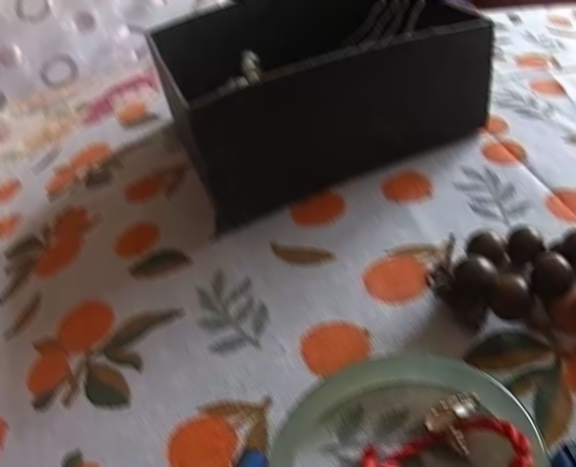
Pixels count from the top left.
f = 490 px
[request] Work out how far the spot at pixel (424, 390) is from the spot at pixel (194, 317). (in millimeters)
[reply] 82 mm
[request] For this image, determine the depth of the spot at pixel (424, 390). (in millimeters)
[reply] 127 mm
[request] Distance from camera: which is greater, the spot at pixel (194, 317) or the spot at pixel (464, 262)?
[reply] the spot at pixel (194, 317)
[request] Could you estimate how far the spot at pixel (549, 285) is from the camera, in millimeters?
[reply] 130 mm
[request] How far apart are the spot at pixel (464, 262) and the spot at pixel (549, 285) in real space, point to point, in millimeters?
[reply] 27 mm
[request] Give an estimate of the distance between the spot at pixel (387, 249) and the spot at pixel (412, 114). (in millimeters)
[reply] 61 mm
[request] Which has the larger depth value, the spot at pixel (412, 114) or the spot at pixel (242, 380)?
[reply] the spot at pixel (412, 114)
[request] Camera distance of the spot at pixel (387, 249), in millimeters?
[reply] 171 mm
